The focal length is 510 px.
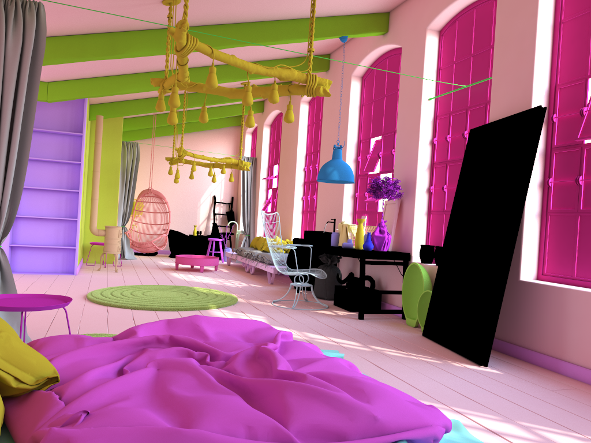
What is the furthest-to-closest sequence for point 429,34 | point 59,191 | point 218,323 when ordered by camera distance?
point 59,191
point 429,34
point 218,323

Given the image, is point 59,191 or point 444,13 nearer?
point 444,13

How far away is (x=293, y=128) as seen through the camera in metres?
10.7

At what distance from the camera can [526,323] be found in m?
4.55

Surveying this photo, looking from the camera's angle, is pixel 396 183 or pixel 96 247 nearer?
pixel 396 183

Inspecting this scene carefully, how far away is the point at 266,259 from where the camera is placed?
30.4 ft

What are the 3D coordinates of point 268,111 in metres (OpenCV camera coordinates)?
(-0.65, -2.83, 12.46)

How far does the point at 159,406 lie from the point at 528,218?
3.86 metres

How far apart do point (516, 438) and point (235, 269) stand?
8.92 metres

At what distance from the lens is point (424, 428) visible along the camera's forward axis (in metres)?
2.11

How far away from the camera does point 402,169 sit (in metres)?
6.62

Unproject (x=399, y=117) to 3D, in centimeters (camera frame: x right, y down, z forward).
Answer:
(137, -146, 677)

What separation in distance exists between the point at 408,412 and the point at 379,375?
66.5 inches

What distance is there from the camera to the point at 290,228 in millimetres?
10530

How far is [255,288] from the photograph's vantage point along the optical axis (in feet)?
27.3

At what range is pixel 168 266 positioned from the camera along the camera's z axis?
1089 centimetres

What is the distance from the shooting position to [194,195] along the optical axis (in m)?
14.5

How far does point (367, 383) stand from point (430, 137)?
4.69m

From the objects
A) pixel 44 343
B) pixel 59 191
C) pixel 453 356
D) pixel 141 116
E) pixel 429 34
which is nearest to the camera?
pixel 44 343

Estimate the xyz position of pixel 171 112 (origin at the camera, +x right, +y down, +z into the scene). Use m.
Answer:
(-1.16, -1.08, 4.79)

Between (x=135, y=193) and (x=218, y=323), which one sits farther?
(x=135, y=193)

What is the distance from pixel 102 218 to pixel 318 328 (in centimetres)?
687

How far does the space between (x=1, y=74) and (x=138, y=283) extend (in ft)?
14.7
